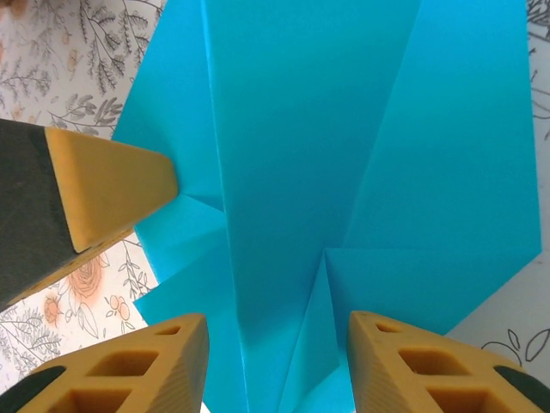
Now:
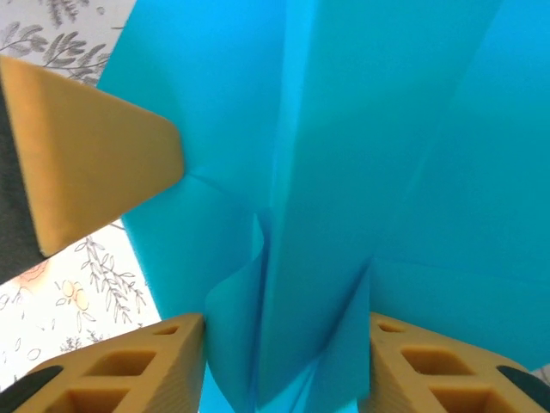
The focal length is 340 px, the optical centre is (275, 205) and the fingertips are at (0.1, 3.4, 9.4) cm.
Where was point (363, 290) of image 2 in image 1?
[321, 279]
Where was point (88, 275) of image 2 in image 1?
[128, 290]
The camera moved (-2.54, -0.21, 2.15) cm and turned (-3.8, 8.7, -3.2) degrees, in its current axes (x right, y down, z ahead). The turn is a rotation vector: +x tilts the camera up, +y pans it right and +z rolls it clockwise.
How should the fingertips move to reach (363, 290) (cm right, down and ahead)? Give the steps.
In image 1: (321, 279)
Lens distortion: small
Without the rotation = (321, 279) rotated by (3.8, -8.7, 3.2) degrees = (265, 256)
Parallax in x = 265 − 363 = -98 px
Pixels from centre = 265 − 275 = -10 px
Depth = (focal length × move right − pixels from centre × move ahead) ÷ parallax = (340 × (-2.54) − (-10) × 2.15) ÷ (-98) = (-863.6 − (-21.5)) ÷ (-98) = -842.1 ÷ (-98) = 8.6 cm
Right of the camera = (x − centre x) × depth ÷ focal length = (363 − 275) × 8.6 ÷ 340 = 2.2 cm
Down from the camera = (y − centre y) × depth ÷ focal length = (290 − 205) × 8.6 ÷ 340 = 2.1 cm
Offset = (right, down, depth) − fingertips = (2.2, 2.1, 8.6) − (0.1, 3.4, 9.4) = (2.1, -1.3, -0.8) cm
If I closed now, would that point be between the fingertips? maybe
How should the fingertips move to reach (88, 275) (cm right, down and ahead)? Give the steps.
In image 1: (128, 290)
Lens distortion: small
Without the rotation = (128, 290) rotated by (3.8, -8.7, 3.2) degrees = (60, 262)
Parallax in x = 60 − 88 = -28 px
Pixels from centre = 60 − 275 = -215 px
Depth = (focal length × move right − pixels from centre × move ahead) ÷ parallax = (340 × (-2.54) − (-215) × 2.15) ÷ (-28) = (-863.6 − (-462.25)) ÷ (-28) = -401.35 ÷ (-28) = 14.3 cm
Right of the camera = (x − centre x) × depth ÷ focal length = (88 − 275) × 14.3 ÷ 340 = -7.9 cm
Down from the camera = (y − centre y) × depth ÷ focal length = (275 − 205) × 14.3 ÷ 340 = 2.9 cm
Offset = (right, down, depth) − fingertips = (-7.9, 2.9, 14.3) − (0.1, 3.4, 9.4) = (-8.0, -0.5, 4.9) cm
If I closed now, would that point be between the fingertips? no
